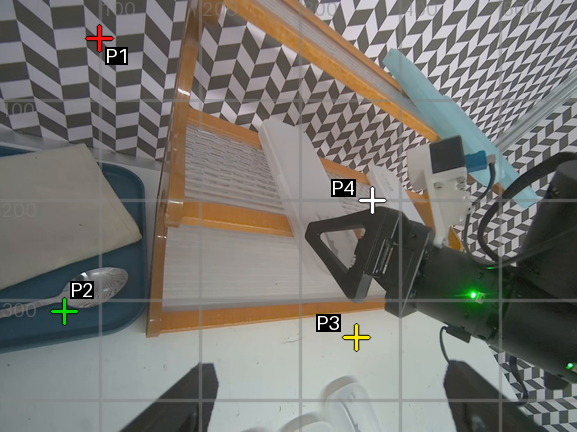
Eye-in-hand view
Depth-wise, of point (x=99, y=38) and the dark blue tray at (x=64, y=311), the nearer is the dark blue tray at (x=64, y=311).
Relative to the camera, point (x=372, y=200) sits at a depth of 39.8 cm.
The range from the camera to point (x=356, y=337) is 40.8 cm.
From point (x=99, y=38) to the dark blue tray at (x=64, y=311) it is 27.8 cm.
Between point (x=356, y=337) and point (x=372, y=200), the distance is 22.9 cm.
